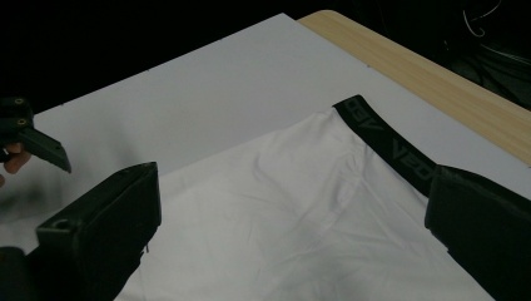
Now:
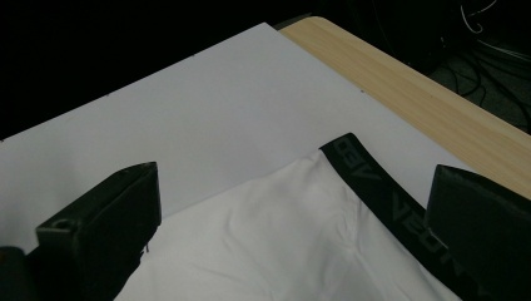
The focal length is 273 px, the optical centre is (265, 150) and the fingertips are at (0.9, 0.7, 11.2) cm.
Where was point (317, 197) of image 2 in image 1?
[330, 142]
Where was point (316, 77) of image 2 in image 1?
[329, 55]
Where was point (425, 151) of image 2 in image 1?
[421, 110]
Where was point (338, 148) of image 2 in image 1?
[348, 106]
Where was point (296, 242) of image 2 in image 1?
[313, 173]
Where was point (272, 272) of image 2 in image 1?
[294, 195]
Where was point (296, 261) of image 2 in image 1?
[313, 186]
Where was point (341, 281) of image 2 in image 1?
[350, 199]
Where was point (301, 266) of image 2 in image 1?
[318, 190]
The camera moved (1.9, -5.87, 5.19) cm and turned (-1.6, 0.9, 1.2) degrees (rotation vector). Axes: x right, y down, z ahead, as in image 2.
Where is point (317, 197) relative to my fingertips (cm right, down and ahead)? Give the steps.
Match in image 1: (330, 142)
Lens distortion: small
Corrected for the turn = (330, 142) rotated by (1.6, -0.9, -1.2) degrees = (325, 133)
Disparity in y = 133 − 197 = -64 px
Pixels from centre = 133 − 150 = -17 px
Depth = (focal length × move down − pixels from centre × move ahead) ÷ disparity = (273 × (-5.87) − (-17) × 5.19) ÷ (-64) = (-1602.51 − (-88.23)) ÷ (-64) = -1514.28 ÷ (-64) = 23.7 cm
Right of the camera = (x − centre x) × depth ÷ focal length = (317 − 265) × 23.7 ÷ 273 = 4.5 cm
Down from the camera = (y − centre y) × depth ÷ focal length = (197 − 150) × 23.7 ÷ 273 = 4.1 cm
From the fingertips = (right, down, depth) − fingertips = (4.5, 4.1, 23.7) − (0.9, 0.7, 11.2) = (3.6, 3.4, 12.5) cm
Would closing now pinch that exact spot? no
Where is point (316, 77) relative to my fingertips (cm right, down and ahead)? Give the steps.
Match in image 1: (329, 55)
Lens distortion: small
Corrected for the turn = (329, 55) rotated by (1.6, -0.9, -1.2) degrees = (323, 45)
Disparity in y = 45 − 77 = -32 px
Pixels from centre = 45 − 150 = -105 px
Depth = (focal length × move down − pixels from centre × move ahead) ÷ disparity = (273 × (-5.87) − (-105) × 5.19) ÷ (-32) = (-1602.51 − (-544.95)) ÷ (-32) = -1057.56 ÷ (-32) = 33.0 cm
Right of the camera = (x − centre x) × depth ÷ focal length = (316 − 265) × 33.0 ÷ 273 = 6.2 cm
Down from the camera = (y − centre y) × depth ÷ focal length = (77 − 150) × 33.0 ÷ 273 = -8.8 cm
From the fingertips = (right, down, depth) − fingertips = (6.2, -8.8, 33.0) − (0.9, 0.7, 11.2) = (5.3, -9.5, 21.8) cm
Would closing now pinch that exact spot? no
